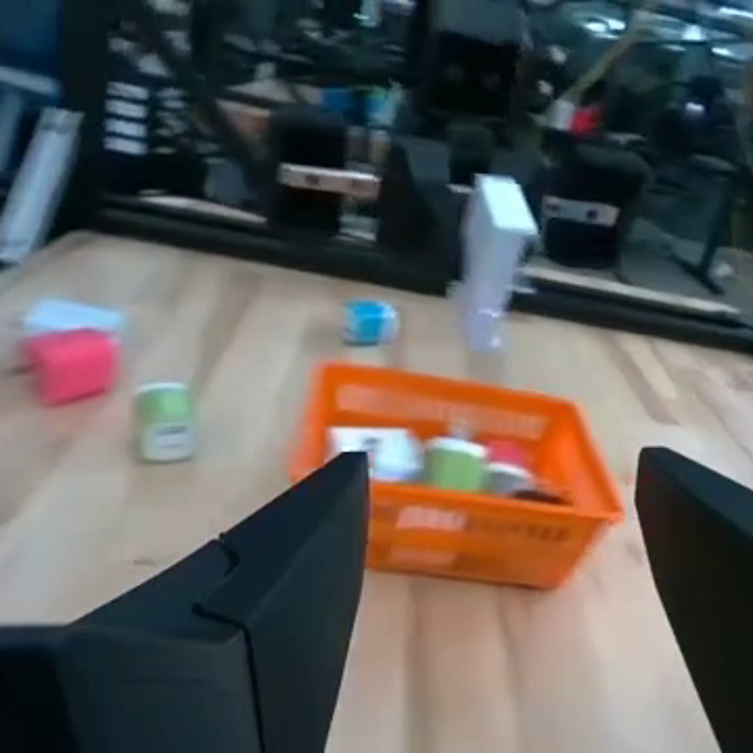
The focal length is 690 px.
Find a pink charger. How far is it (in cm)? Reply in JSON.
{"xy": [70, 356], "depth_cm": 38.1}
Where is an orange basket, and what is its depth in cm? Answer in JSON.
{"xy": [454, 534], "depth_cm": 31.1}
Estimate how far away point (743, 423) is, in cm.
57.7
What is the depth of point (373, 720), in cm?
25.6
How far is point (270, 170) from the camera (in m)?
0.325
